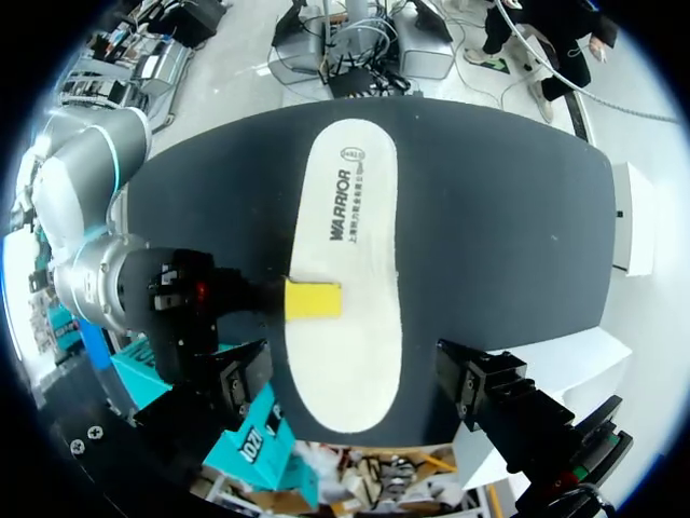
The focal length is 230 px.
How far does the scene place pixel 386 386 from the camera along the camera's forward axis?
6.08 inches

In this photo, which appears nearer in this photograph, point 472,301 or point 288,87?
point 472,301

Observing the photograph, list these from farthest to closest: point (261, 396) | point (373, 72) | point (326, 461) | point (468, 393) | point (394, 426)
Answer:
point (326, 461), point (373, 72), point (394, 426), point (261, 396), point (468, 393)

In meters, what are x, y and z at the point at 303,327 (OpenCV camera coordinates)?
(-0.033, 0.043, 0.151)

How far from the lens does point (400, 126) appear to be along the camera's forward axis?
0.274 metres

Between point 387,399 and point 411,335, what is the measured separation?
193mm

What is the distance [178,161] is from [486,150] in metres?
0.548

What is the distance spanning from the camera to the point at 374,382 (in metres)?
0.154

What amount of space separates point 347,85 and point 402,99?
77.7 centimetres

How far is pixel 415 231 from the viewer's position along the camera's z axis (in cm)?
30.3

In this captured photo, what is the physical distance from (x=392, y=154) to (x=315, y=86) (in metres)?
1.032

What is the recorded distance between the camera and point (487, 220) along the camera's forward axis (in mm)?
287

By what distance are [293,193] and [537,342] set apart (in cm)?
50.9

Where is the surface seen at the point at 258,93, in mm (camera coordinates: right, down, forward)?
(-517, -952, 917)

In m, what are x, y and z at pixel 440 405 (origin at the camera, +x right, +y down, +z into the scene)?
(0.174, 0.275, 0.363)

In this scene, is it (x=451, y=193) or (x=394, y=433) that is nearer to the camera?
(x=451, y=193)

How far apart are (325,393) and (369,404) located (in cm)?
3.6

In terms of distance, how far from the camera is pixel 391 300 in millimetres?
155

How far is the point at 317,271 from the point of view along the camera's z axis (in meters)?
0.153

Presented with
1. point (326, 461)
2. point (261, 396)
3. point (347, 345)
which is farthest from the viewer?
point (326, 461)

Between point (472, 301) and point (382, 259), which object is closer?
point (382, 259)

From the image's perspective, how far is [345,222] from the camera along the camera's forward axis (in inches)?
6.08

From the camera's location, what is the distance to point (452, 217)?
0.963 ft
